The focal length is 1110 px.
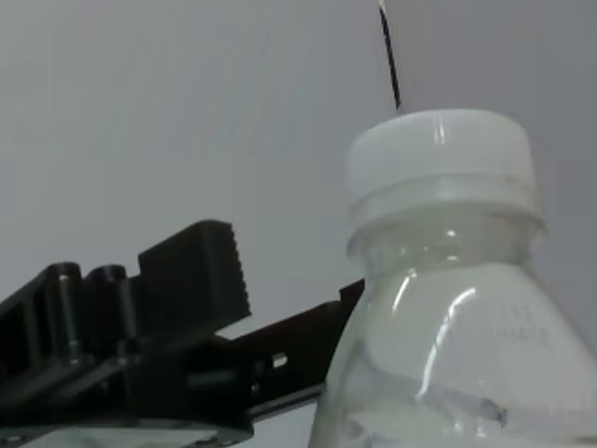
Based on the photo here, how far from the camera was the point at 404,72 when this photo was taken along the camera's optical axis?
82.6 centimetres

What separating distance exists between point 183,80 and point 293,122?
0.088 meters

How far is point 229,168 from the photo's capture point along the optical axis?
2.616ft

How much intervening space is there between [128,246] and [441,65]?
25.0 cm

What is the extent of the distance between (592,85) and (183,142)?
10.99 inches

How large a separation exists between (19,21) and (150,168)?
13.3 cm

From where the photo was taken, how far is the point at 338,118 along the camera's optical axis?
2.709ft

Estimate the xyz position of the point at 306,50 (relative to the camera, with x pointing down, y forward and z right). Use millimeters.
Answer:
(-126, 815, 6)

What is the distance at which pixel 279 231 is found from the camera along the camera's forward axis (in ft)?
2.664

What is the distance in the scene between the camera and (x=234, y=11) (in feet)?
2.606

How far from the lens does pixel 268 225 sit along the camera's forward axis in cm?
80.9

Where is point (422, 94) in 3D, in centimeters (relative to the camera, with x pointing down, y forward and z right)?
(-9.2, 81.0, 8.8)

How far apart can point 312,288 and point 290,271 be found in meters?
0.022

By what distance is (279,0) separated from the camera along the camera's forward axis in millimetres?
806

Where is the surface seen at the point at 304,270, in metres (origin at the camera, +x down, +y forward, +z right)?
(0.034, 0.820, 0.005)

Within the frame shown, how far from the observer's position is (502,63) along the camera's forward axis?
2.380 ft

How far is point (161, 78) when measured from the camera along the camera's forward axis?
0.777 metres
